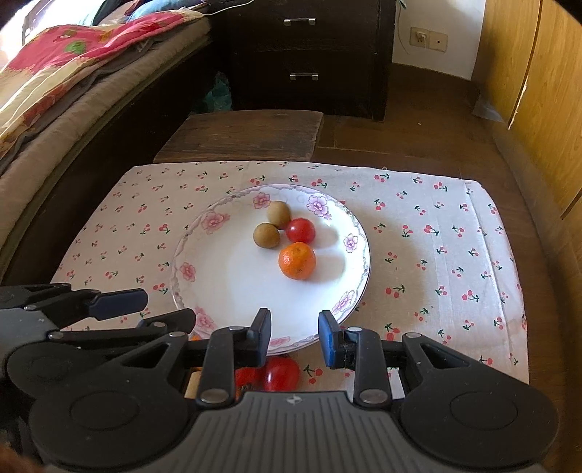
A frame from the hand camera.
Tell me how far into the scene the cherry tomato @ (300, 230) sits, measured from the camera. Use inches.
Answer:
About 10.2 inches.
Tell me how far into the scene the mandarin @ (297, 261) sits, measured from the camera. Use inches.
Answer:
About 9.3 inches.
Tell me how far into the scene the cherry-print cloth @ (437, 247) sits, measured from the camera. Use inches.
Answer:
About 10.3 inches.
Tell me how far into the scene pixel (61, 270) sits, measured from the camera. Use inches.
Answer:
About 11.1 inches.
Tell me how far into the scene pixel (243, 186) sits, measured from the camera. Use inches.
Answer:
About 13.5 inches.
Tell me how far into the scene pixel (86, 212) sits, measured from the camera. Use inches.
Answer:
About 14.3 inches.
